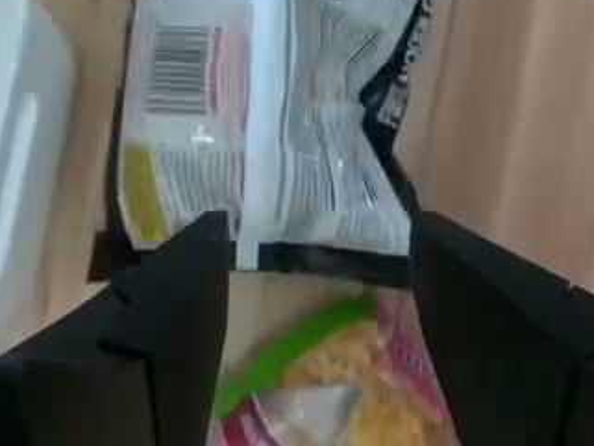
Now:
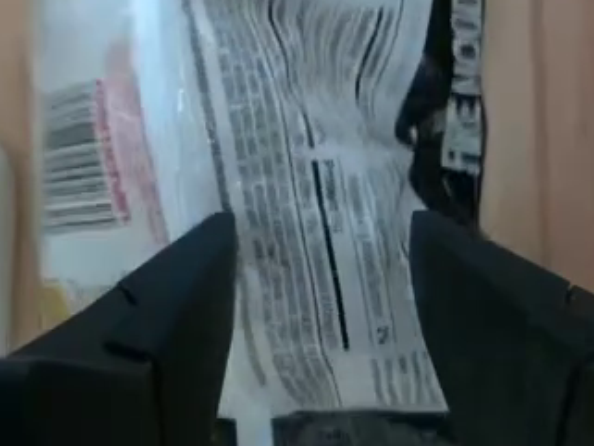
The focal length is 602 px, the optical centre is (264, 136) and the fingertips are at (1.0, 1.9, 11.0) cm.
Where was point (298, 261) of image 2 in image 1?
[313, 160]
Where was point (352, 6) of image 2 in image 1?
[364, 22]
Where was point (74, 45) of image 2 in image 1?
out of view
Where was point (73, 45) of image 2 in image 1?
out of view
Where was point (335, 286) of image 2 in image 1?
[329, 175]
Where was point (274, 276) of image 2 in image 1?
[302, 162]
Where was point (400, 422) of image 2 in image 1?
[334, 253]
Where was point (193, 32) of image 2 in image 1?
[288, 21]
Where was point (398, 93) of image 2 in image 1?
[368, 75]
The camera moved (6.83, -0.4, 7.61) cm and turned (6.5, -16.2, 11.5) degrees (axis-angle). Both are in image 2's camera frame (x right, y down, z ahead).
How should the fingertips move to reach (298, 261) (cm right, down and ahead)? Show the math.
Same point in image 1: (313, 160)
Lens distortion: small
With the camera's turn undone = (313, 160) rotated by (-6.5, 16.2, -11.5) degrees = (505, 204)
Parallax in x = 505 - 298 = 207 px
Pixels from centre = 505 - 264 = 241 px
Depth = (focal length * move right - pixels from centre * move ahead) / parallax = (602 * 6.83 - 241 * 7.61) / 207 = (4111.66 - 1834.01) / 207 = 2277.65 / 207 = 11.0 cm
Right of the camera = (x - centre x) * depth / focal length = (298 - 264) * 11.0 / 602 = 0.6 cm
Down from the camera = (y - centre y) * depth / focal length = (261 - 136) * 11.0 / 602 = 2.3 cm
Offset = (right, down, depth) - fingertips = (0.6, 2.3, 11.0) - (1.0, 1.9, 11.0) = (-0.4, 0.4, 0.0) cm
Between the fingers? yes
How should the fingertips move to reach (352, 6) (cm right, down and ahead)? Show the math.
Same point in image 1: (364, 22)
Lens distortion: small
With the camera's turn undone = (364, 22) rotated by (-6.5, 16.2, -11.5) degrees = (527, 48)
Parallax in x = 527 - 352 = 175 px
Pixels from centre = 527 - 264 = 263 px
Depth = (focal length * move right - pixels from centre * move ahead) / parallax = (602 * 6.83 - 263 * 7.61) / 175 = (4111.66 - 2001.43) / 175 = 2110.23 / 175 = 12.1 cm
Right of the camera = (x - centre x) * depth / focal length = (352 - 264) * 12.1 / 602 = 1.8 cm
Down from the camera = (y - centre y) * depth / focal length = (6 - 136) * 12.1 / 602 = -2.6 cm
Offset = (right, down, depth) - fingertips = (1.8, -2.6, 12.1) - (1.0, 1.9, 11.0) = (0.8, -4.5, 1.1) cm
Between the fingers? no
